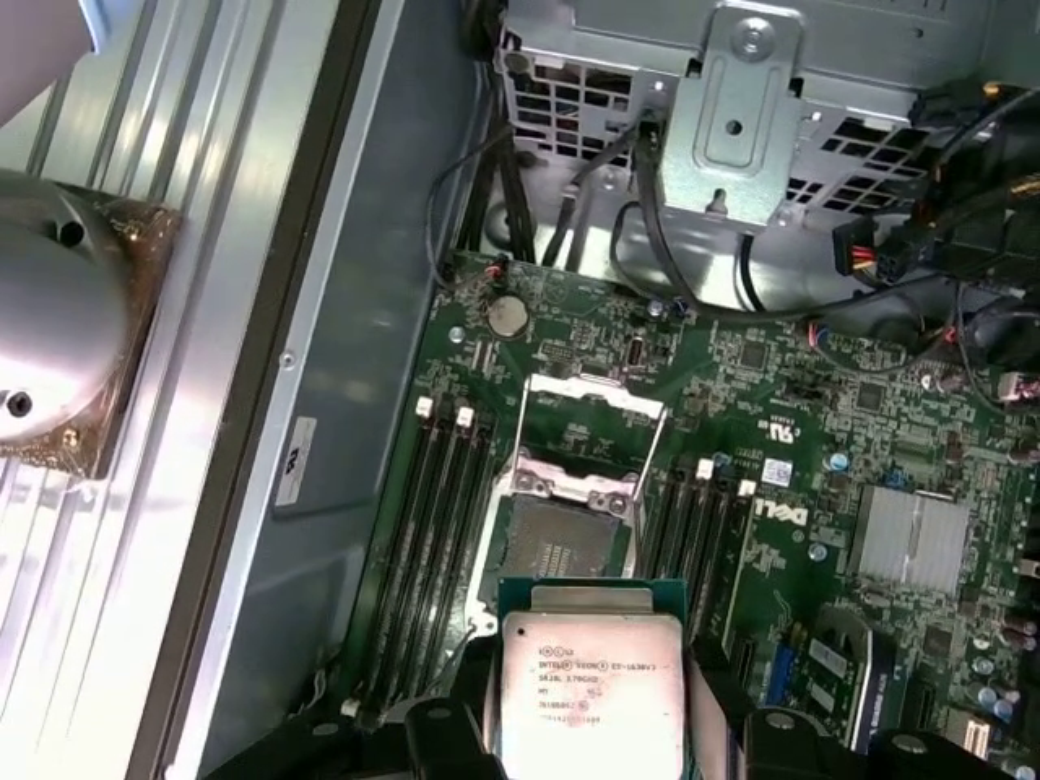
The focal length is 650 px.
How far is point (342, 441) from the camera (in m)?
0.26
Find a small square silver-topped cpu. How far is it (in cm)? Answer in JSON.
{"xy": [593, 707], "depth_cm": 14.4}
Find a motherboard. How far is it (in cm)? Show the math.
Position in the image: (593, 429)
Edges: (386, 483), (1029, 541)
Apparent size = sqrt((1029 - 386)**2 + (541 - 483)**2) = 646 px
Real size ~ 30.8 cm
Depth = focal length * real size / apparent size = 650 * 30.8 / 646 = 31.0 cm
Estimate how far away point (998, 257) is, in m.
0.25
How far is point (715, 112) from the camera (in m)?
0.24
